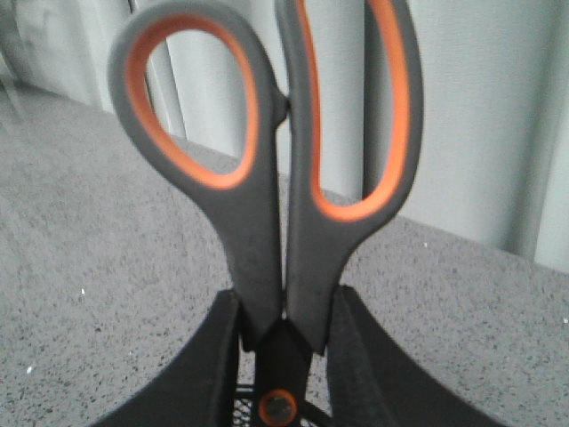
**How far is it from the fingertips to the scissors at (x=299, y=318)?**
roughly 1.5 centimetres

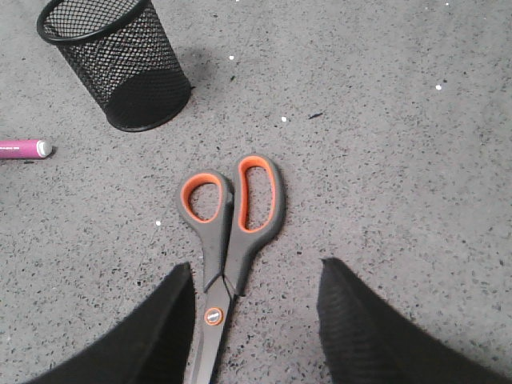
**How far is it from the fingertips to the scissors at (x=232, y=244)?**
roughly 13.6 centimetres

